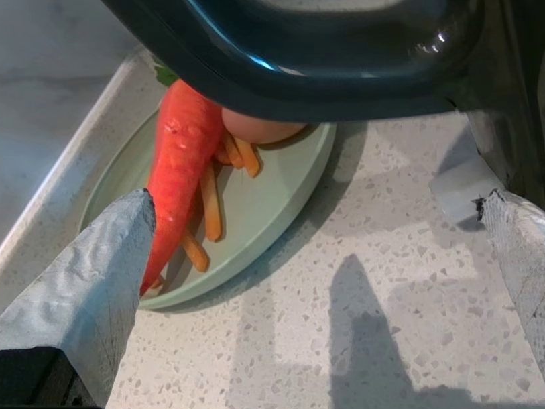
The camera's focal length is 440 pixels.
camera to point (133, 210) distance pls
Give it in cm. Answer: 11.4cm
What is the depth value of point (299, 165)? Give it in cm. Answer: 25.0cm
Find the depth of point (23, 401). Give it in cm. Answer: 6.5cm
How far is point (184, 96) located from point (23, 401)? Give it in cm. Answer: 23.2cm
